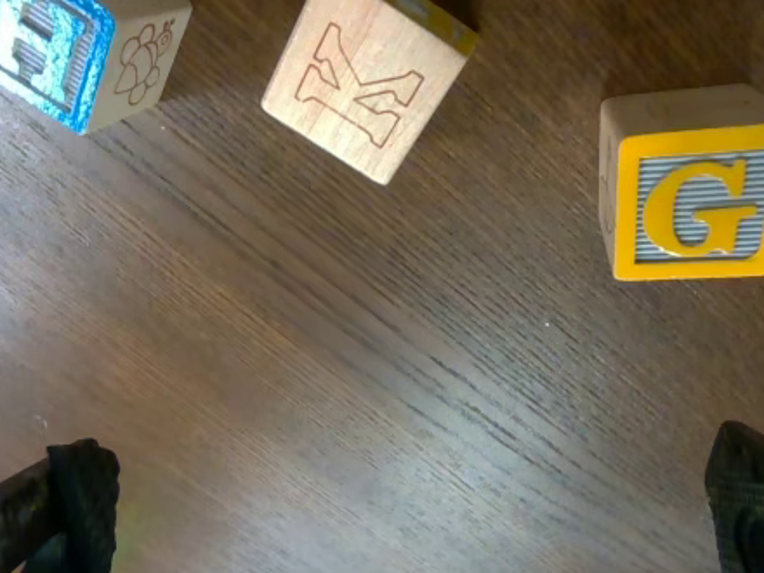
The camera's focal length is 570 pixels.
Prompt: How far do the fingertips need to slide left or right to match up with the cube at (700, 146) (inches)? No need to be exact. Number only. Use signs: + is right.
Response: 2

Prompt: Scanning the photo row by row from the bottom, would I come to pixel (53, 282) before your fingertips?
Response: no

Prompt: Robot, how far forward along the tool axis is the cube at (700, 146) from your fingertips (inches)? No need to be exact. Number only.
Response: 1

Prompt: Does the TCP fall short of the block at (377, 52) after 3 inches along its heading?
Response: no

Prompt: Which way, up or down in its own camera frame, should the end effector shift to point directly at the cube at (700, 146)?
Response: up

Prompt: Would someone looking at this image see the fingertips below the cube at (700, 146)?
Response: yes

